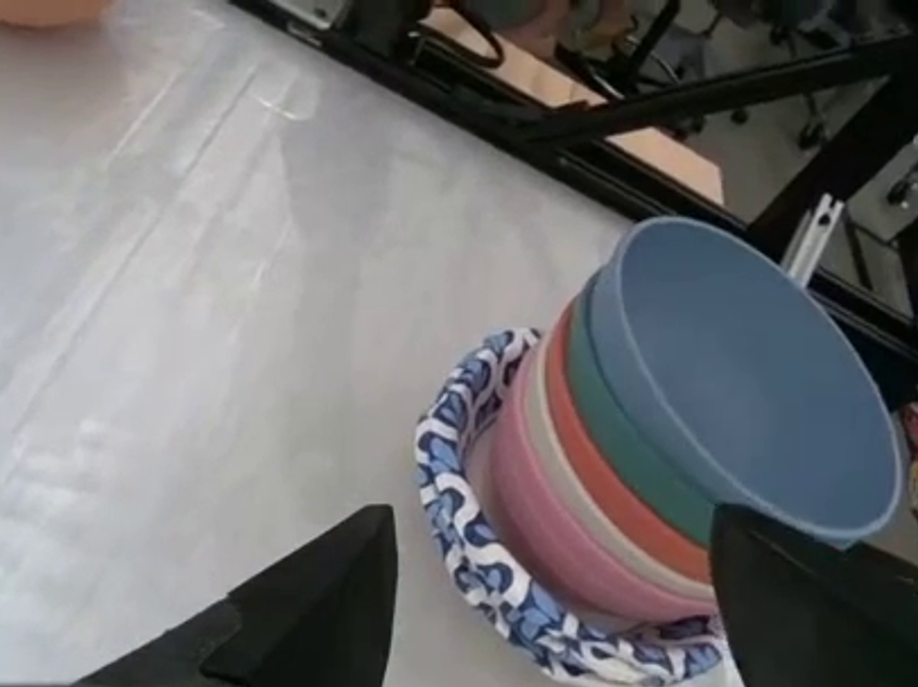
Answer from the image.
> Where does the blue bowl @ column 749, row 371 sit laterally compared with the fingertips in cm? Number only. Use signs: + is right.
+12.1
> How far past the fingertips, in the pointing direction, is the blue bowl @ column 749, row 371 in cm? Number only.
25.7
